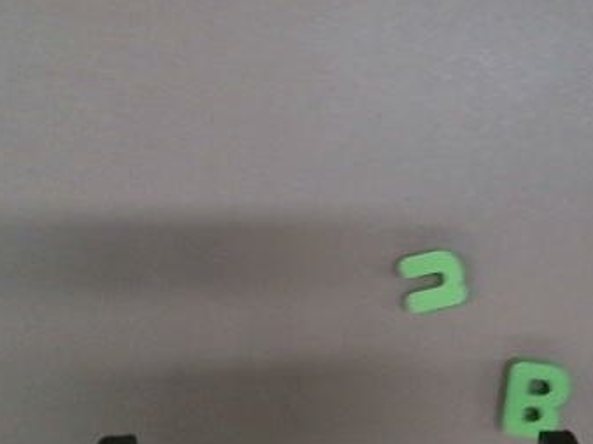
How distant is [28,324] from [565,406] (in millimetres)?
225

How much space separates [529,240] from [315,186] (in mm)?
90

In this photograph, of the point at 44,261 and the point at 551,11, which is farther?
the point at 44,261

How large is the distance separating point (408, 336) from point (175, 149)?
12.1cm

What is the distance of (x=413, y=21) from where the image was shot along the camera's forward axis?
10.39 inches

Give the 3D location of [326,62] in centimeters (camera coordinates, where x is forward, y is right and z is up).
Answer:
(26.9, 1.2, 6.4)

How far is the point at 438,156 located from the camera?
26.9 cm

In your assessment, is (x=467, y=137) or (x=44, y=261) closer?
(x=467, y=137)

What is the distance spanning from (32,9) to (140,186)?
8.1cm

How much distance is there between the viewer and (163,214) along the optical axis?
28.3cm

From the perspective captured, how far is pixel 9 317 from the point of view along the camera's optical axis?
0.963 ft

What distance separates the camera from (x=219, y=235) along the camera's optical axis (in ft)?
0.923

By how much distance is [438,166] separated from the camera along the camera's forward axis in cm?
26.9

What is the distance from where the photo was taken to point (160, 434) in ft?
0.961

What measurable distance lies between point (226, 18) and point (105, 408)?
0.167 metres

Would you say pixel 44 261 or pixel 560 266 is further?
pixel 44 261

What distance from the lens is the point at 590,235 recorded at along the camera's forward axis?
0.871ft

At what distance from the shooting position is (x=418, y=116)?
10.54 inches

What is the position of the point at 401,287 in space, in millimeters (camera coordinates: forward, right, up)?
(276, 43, -27)

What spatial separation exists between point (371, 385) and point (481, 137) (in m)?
0.112

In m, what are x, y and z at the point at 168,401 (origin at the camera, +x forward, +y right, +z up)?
(0.291, -0.052, -0.074)
